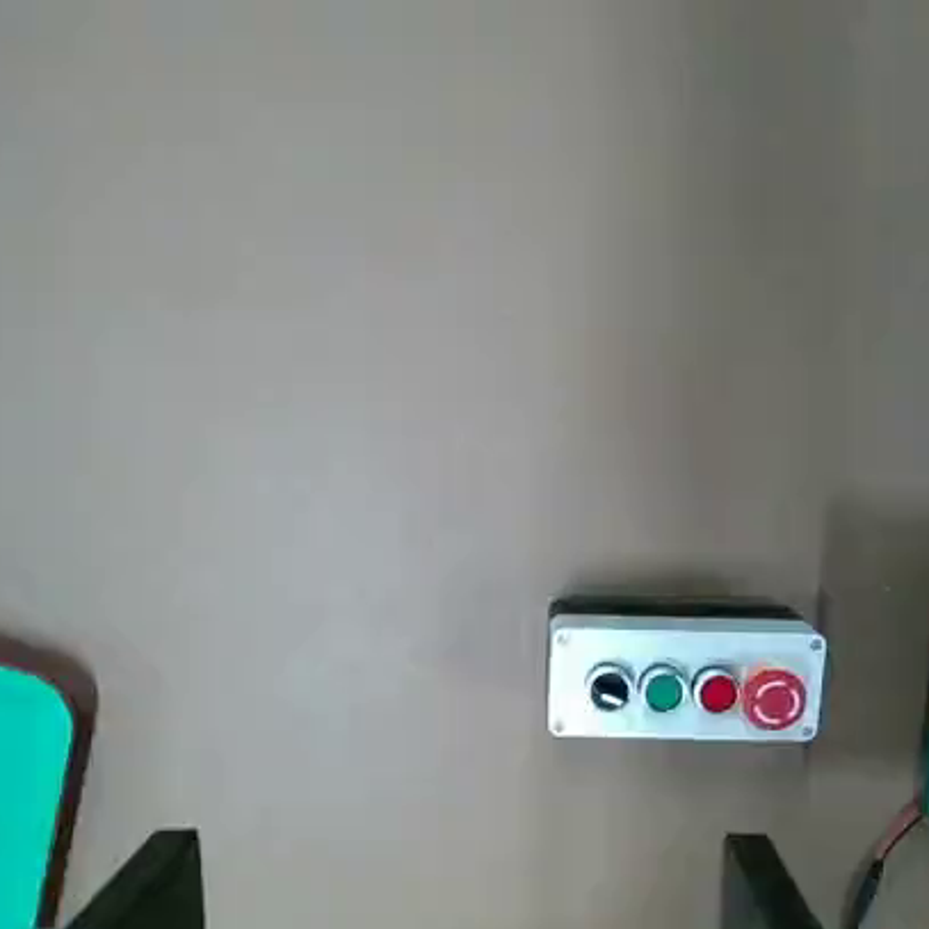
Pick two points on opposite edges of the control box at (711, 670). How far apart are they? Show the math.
Real size ≈ 17.3 cm
Endpoints: (545, 666), (824, 674)
Apparent size = sqrt((824 - 545)^2 + (674 - 666)^2) = 279 px
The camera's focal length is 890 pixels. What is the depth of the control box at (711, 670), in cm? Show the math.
Distance = focal length * real size / apparent size = 890 * 17.3 / 279 = 55.2 cm
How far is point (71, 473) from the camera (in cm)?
59.6
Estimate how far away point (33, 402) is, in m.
0.586
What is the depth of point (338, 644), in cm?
62.0
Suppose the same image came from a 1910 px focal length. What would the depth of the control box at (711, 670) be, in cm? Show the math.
Distance = focal length * real size / apparent size = 1910 * 17.3 / 279 = 118.4 cm
